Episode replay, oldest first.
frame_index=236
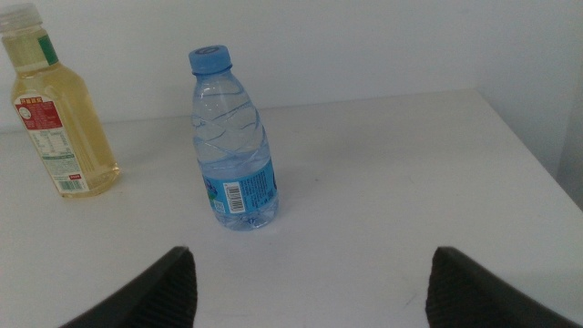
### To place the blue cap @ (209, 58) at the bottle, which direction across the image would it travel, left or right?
left

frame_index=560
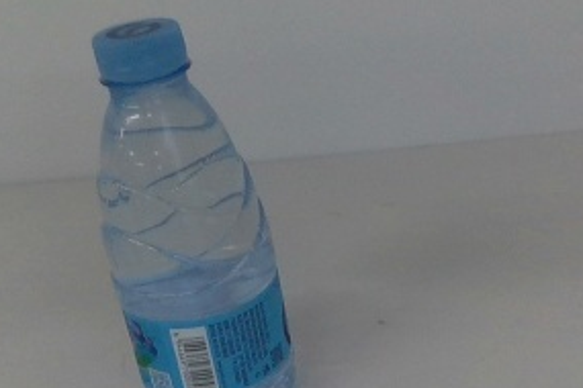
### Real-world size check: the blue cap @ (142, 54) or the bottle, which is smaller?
the blue cap

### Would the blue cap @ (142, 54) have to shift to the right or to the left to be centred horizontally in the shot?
right

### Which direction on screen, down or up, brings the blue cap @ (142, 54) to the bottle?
down

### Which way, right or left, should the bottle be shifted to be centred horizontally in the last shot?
right

